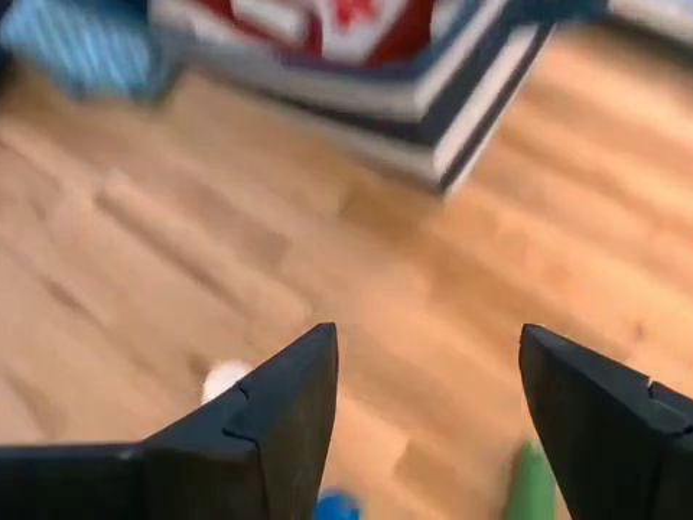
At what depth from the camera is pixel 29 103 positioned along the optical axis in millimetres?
601

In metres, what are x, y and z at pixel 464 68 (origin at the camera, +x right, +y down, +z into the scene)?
(0.057, -0.093, 0.223)

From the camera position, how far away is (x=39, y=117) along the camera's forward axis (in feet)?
1.94

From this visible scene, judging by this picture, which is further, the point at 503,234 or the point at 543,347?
the point at 503,234

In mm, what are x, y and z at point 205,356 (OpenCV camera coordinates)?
(-135, 94, 473)

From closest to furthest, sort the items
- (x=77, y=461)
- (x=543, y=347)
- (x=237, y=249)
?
(x=77, y=461), (x=543, y=347), (x=237, y=249)

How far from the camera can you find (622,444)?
0.208 feet

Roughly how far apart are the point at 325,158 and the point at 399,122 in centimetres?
24.3

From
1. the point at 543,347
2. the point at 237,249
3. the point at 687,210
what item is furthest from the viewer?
the point at 237,249

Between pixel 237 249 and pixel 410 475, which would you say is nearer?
pixel 410 475

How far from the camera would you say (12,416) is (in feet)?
1.72

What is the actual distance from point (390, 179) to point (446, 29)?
0.871ft

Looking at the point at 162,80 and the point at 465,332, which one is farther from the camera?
the point at 162,80

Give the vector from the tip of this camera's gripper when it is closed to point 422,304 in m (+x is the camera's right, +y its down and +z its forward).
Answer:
(0.048, 0.021, 0.315)

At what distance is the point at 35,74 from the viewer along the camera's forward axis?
606 mm

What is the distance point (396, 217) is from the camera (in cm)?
44.4

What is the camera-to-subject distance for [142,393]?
0.48 metres

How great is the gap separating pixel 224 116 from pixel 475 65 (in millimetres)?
344

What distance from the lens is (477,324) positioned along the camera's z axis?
405mm

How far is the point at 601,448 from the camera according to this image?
0.226ft

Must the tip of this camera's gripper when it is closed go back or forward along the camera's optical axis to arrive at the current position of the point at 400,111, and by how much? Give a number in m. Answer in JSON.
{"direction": "forward", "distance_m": 0.105}

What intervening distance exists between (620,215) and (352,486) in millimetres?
331

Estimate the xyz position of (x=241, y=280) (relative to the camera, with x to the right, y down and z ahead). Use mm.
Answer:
(-102, 21, 478)

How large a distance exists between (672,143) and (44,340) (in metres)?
0.65

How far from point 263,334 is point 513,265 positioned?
24.2 centimetres

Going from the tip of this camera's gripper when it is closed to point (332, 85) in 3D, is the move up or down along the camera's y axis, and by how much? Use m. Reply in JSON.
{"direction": "up", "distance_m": 0.096}

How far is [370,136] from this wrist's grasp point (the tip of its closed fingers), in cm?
21.3
